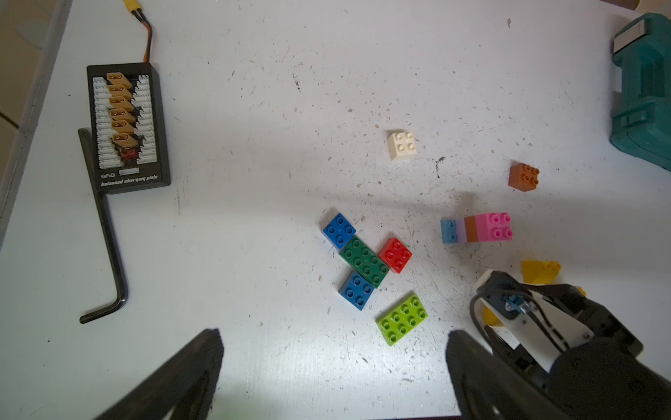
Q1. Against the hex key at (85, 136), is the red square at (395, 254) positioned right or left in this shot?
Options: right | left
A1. right

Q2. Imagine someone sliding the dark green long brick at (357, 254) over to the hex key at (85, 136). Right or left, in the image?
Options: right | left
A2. left

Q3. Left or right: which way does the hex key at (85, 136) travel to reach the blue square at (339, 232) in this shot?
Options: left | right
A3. right

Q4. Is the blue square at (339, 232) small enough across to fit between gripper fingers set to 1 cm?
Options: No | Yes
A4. No

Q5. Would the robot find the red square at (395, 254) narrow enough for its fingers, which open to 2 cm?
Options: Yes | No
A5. No

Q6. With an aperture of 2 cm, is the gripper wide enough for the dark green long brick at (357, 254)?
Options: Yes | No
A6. No

